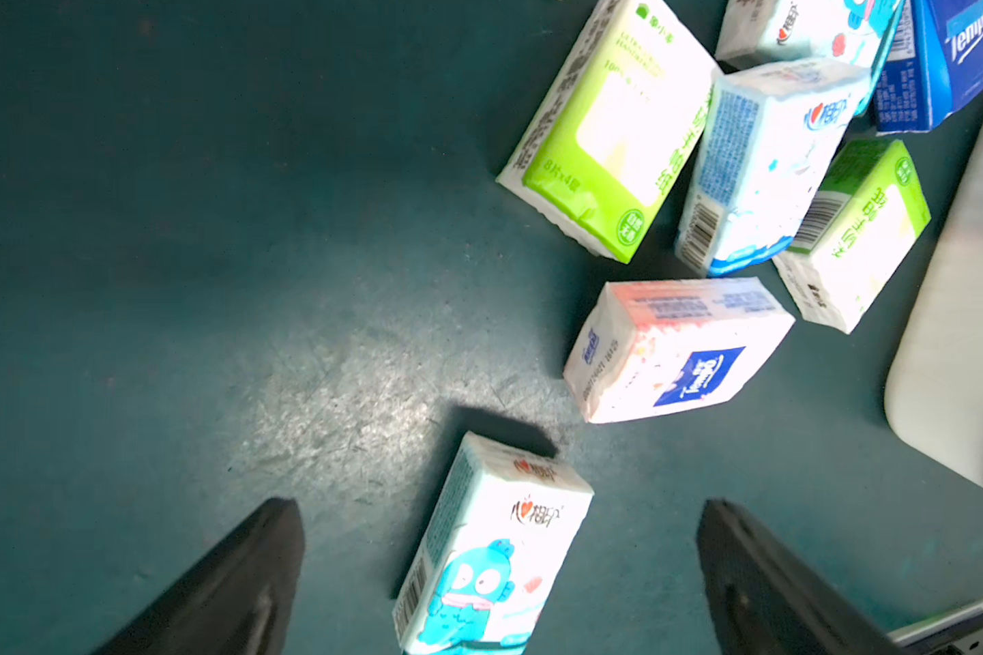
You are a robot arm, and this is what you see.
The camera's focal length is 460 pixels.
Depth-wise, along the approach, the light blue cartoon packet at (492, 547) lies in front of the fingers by 0.042 m.
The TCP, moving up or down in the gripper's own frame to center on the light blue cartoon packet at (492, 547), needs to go 0.068 m down.
